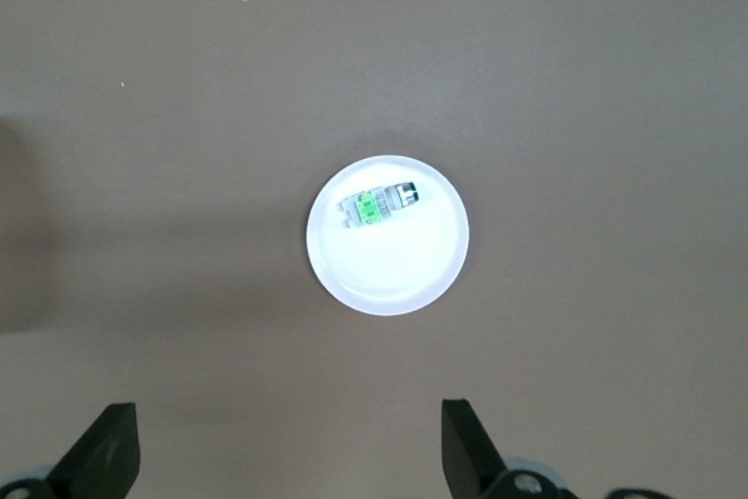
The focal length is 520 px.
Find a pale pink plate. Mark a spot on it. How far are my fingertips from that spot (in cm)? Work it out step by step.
Where the fingertips would meet: pixel (290, 410), depth ≈ 16.4 cm
Pale pink plate: pixel (408, 282), depth ≈ 60.8 cm
Forward = object depth - fingertip depth = 60.8 - 16.4 = 44.4 cm
Right of the fingertips ≈ 11.0 cm
Down from the fingertips ≈ 1.1 cm
Straight-line distance = sqrt(forward^2 + right^2 + down^2) = sqrt(44.4^2 + 11.0^2 + 1.1^2) = 45.8 cm
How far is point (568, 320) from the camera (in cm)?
61.9
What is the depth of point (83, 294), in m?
0.61
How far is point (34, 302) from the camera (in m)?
0.61
